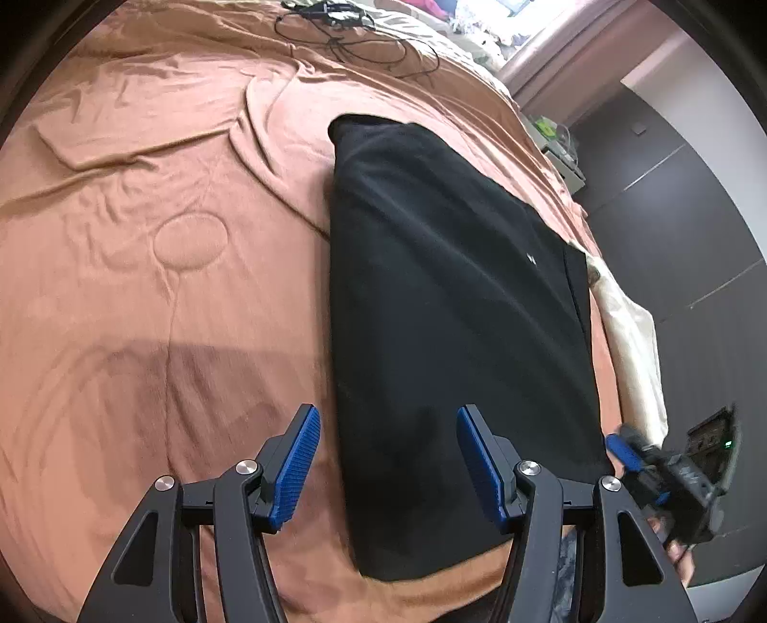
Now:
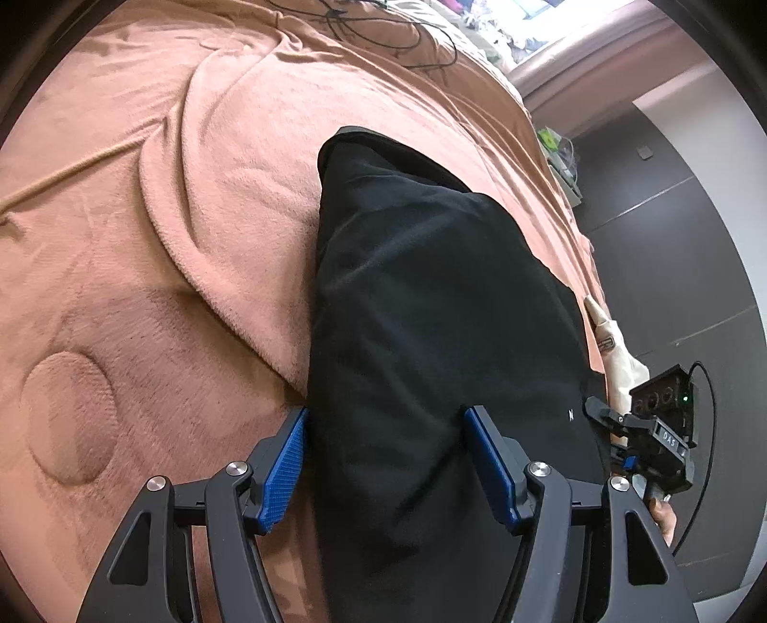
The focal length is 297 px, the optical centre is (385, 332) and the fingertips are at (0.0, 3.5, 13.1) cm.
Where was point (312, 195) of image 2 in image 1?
[333, 156]
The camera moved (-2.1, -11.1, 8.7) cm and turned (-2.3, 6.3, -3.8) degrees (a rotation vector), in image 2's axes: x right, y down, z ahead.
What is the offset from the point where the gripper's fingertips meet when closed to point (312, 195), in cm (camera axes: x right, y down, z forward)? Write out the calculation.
In image 1: (333, 156)
Lens distortion: too large to triangulate
Estimated depth ≈ 16.4 cm
Right of the camera ≈ -4.5 cm
Down from the camera ≈ -8.4 cm
From the fingertips = (right, down, depth) - fingertips = (-4.5, -8.4, 16.4) - (0.0, 3.5, 13.1) = (-4.5, -11.9, 3.3) cm
Would closing now pinch that exact spot? no
